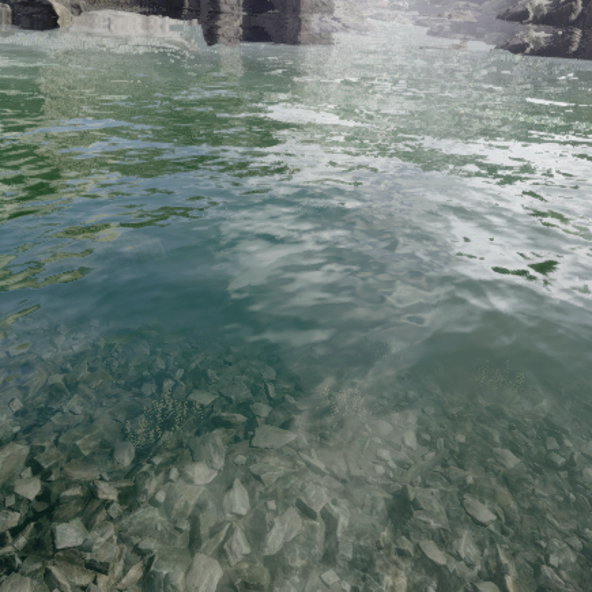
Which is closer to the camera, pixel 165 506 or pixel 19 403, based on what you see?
pixel 165 506

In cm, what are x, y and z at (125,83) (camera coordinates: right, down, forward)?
(-353, -444, 864)

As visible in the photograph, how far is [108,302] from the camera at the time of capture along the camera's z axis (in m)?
3.41

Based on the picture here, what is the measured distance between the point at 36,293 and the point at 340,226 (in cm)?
323

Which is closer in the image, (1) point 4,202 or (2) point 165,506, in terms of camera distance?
(2) point 165,506

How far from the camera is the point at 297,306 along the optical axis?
3623 millimetres

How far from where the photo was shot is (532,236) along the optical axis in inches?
218

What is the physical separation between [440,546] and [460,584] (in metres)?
0.16

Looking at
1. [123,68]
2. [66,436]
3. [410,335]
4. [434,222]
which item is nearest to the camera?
[66,436]

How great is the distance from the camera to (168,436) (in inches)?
99.5

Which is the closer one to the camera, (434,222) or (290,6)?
(434,222)

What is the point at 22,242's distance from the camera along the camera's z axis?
3899 millimetres

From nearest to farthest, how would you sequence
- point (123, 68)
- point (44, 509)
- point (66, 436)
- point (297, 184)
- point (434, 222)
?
point (44, 509) → point (66, 436) → point (434, 222) → point (297, 184) → point (123, 68)

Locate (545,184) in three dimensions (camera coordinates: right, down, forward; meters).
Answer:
(4.23, -1.93, 7.28)

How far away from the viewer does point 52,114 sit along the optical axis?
672 centimetres

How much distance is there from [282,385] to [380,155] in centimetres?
594

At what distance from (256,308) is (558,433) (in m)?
2.25

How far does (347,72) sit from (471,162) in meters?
9.98

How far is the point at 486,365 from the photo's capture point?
3.27 metres

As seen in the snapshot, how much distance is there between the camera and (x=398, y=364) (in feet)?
10.6

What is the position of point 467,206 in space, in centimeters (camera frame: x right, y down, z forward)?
(248, -133, 622)

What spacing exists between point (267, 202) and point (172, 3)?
810 inches

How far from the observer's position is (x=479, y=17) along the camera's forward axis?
49.9 metres
